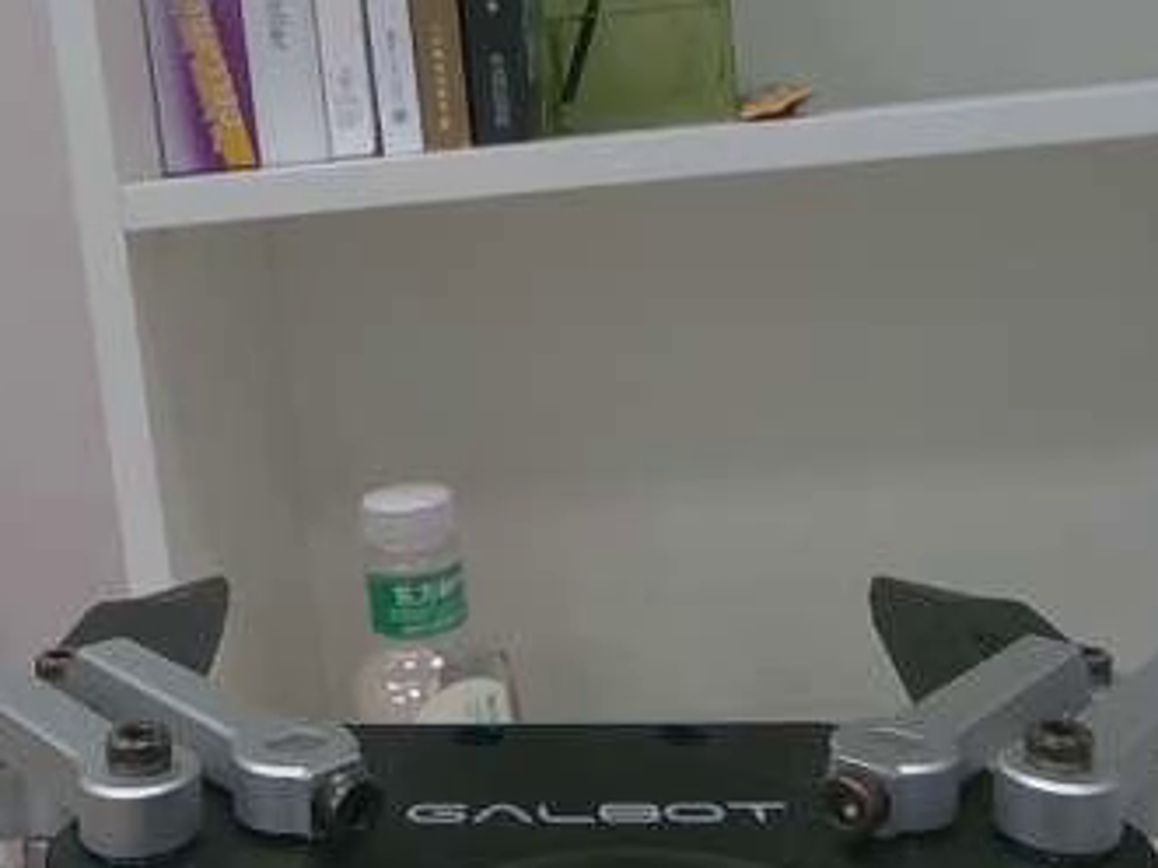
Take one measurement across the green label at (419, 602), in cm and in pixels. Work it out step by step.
True size ≈ 3.8 cm
Edges: (373, 607), (463, 599)
Apparent size = √((463 - 373)² + (607 - 599)²) = 90 px
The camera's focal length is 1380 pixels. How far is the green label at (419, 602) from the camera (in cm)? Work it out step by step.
Depth = focal length · true size / apparent size = 1380 · 3.8 / 90 = 58.3 cm
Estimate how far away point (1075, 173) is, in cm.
74.4
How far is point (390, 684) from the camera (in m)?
0.573
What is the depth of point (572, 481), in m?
0.789
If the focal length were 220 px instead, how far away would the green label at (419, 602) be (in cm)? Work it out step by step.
Depth = focal length · true size / apparent size = 220 · 3.8 / 90 = 9.3 cm
